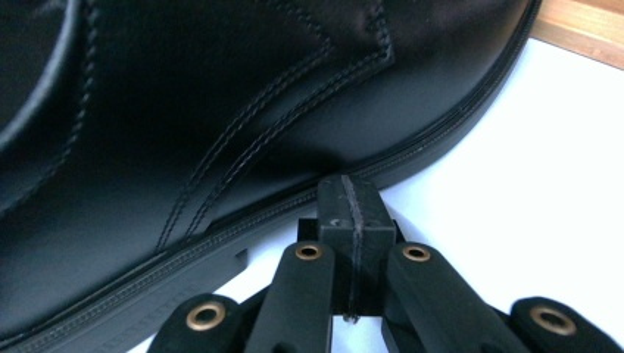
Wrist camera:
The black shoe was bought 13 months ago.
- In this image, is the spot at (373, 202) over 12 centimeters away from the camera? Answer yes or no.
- No
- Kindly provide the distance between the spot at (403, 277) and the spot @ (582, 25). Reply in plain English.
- It's about 15.9 centimeters.
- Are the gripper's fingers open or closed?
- The gripper is closed, with its fingertips together.
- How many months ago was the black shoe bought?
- It was bought 13 months ago.
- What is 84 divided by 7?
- 84 divided by 7 is 12.
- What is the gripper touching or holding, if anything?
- The gripper's tips are up against the edge of the sole of a black shoe.
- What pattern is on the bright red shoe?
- The shoe is black and plain, not red.
